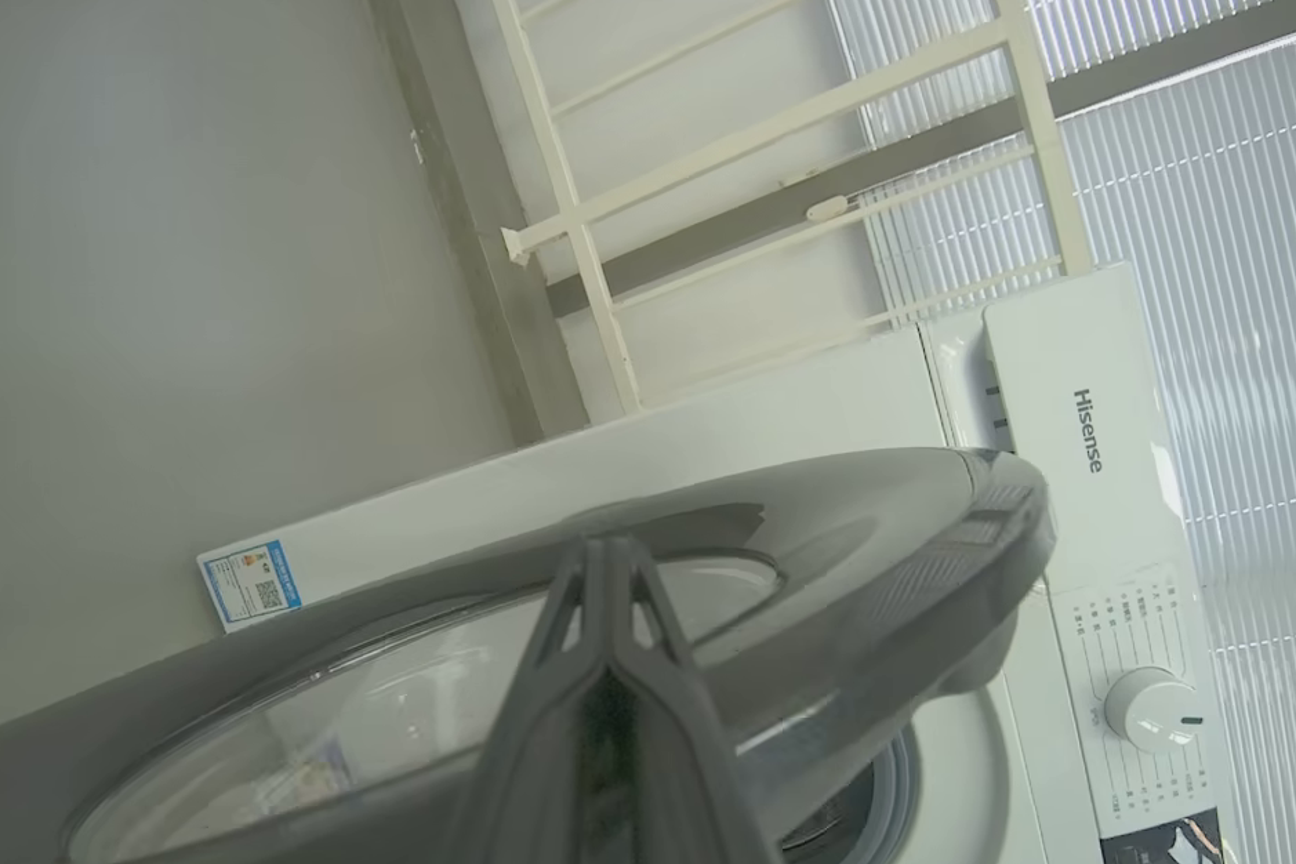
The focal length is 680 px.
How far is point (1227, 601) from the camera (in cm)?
129.6
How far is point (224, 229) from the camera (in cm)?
85.6
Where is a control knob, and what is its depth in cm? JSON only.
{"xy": [1144, 704], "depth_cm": 44.8}
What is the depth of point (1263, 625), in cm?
129.3
